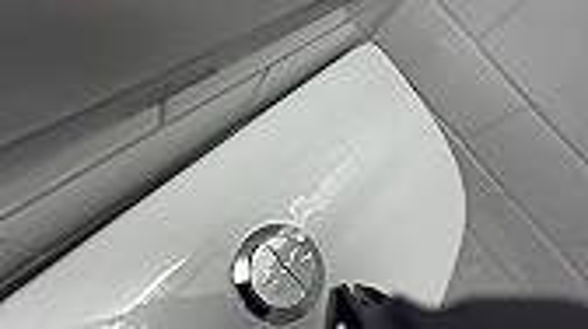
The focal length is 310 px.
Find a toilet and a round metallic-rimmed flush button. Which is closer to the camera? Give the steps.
Toilet: pixel (316, 204), depth: about 22.9 cm
Round metallic-rimmed flush button: pixel (278, 271), depth: about 20.2 cm
Comparison: 20.2 < 22.9
Closer: round metallic-rimmed flush button
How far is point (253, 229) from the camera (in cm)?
20.7
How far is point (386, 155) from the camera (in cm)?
27.0
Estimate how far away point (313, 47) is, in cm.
25.0
